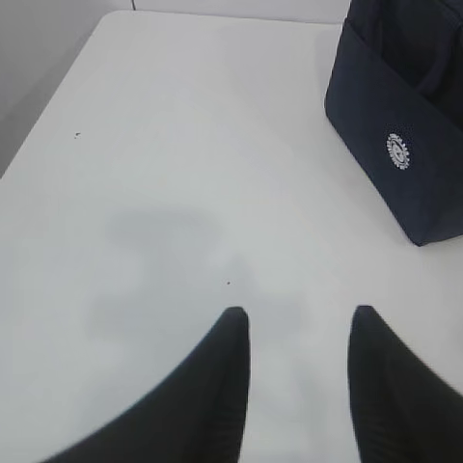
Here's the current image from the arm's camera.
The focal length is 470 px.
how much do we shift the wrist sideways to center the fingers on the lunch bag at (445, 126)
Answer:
10 cm to the right
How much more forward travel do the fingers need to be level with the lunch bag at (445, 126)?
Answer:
About 21 cm
